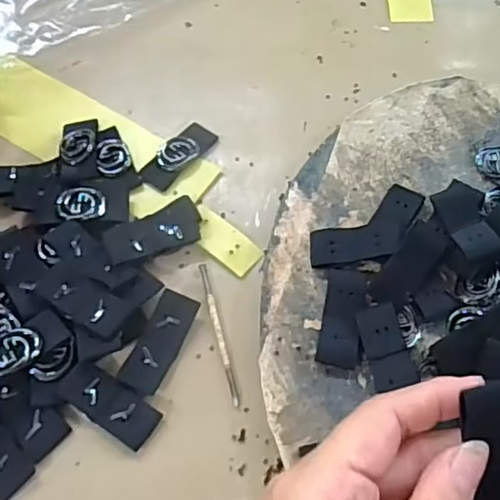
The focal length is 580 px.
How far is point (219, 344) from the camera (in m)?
0.371
